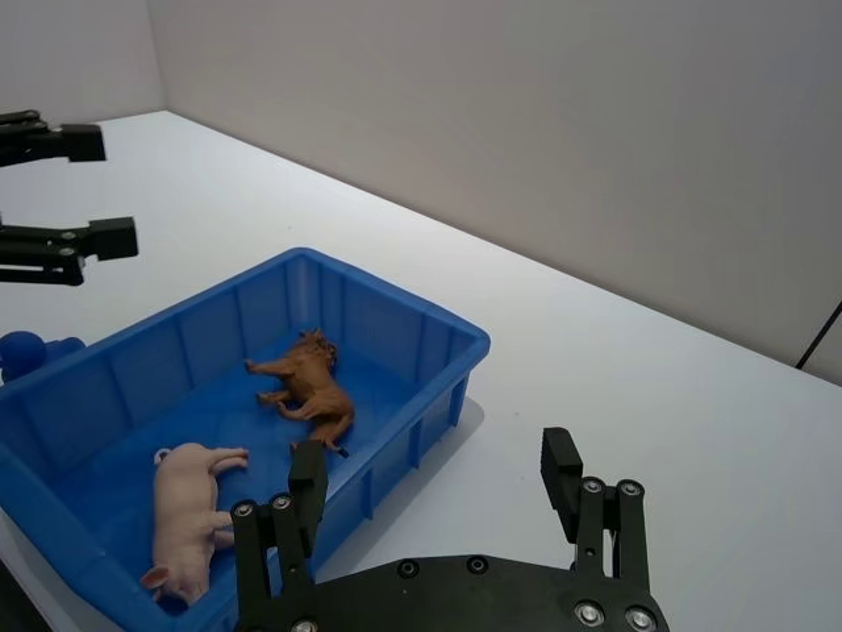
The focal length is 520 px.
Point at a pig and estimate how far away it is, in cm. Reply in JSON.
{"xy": [186, 515], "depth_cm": 26.8}
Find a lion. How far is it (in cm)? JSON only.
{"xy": [313, 387], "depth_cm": 35.3}
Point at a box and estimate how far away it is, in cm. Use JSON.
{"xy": [396, 296], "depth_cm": 37.1}
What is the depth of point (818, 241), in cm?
41.3
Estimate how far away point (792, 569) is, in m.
0.305
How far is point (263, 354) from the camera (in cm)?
40.4
